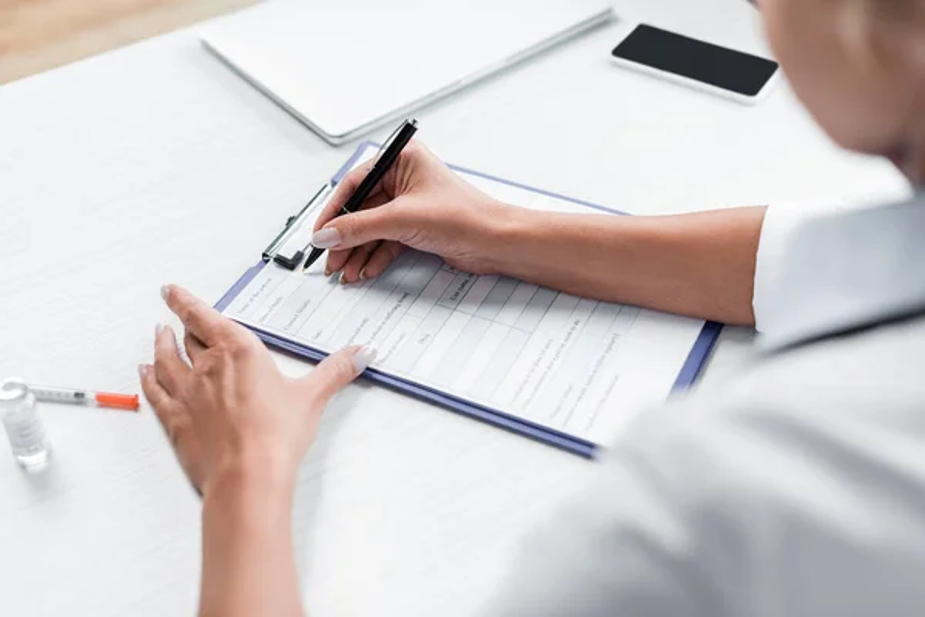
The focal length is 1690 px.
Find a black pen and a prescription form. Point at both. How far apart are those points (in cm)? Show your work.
Black pen: pixel (373, 178), depth ~ 120.0 cm
Prescription form: pixel (483, 333), depth ~ 112.4 cm
Offset across the image ~ 13.3 cm
Depth offset = 120.0 - 112.4 = 7.6 cm
Distance = sqrt(offset across the image**2 + depth offset**2) = sqrt(13.3**2 + 7.6**2) = 15.3 cm
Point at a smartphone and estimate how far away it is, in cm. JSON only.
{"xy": [697, 64], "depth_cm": 137.3}
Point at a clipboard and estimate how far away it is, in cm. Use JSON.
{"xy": [441, 395], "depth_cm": 108.7}
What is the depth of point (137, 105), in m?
1.354
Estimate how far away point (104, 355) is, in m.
1.132
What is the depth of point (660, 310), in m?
1.133
